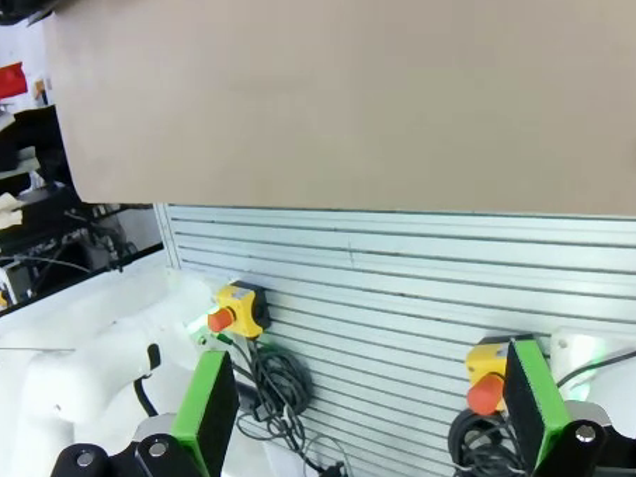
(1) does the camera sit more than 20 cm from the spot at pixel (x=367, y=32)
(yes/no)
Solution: Yes.
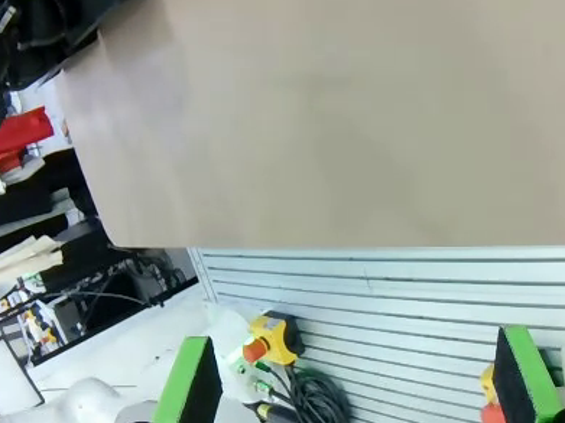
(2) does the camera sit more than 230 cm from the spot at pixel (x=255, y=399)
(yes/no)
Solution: No.
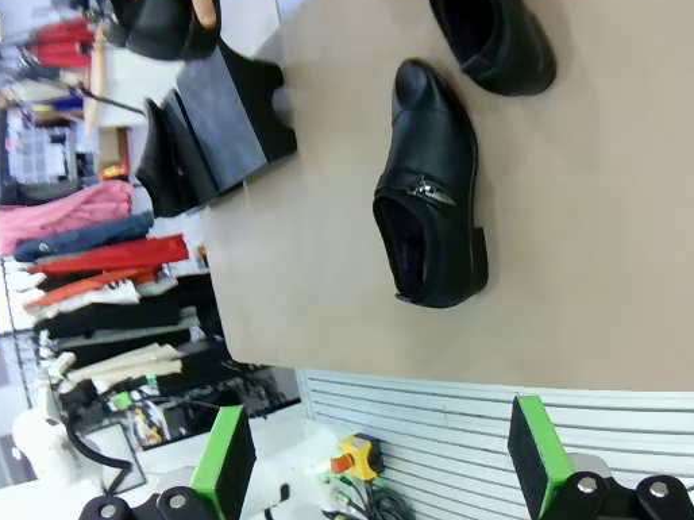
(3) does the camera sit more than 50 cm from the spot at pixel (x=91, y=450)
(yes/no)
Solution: Yes.
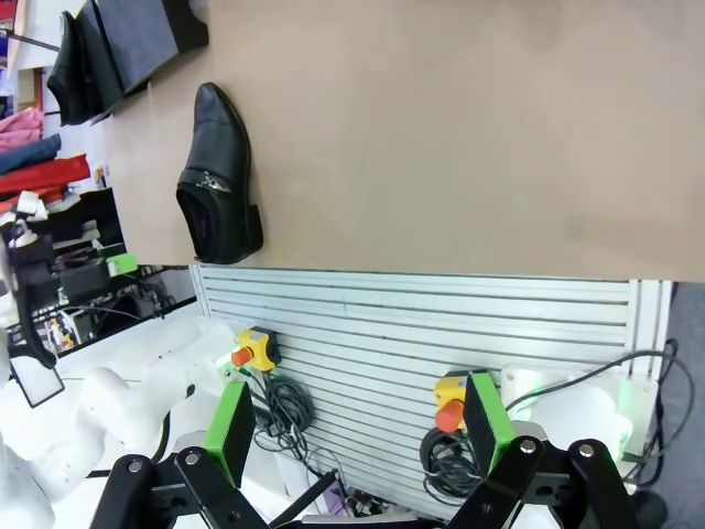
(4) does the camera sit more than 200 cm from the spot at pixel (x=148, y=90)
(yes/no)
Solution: No.
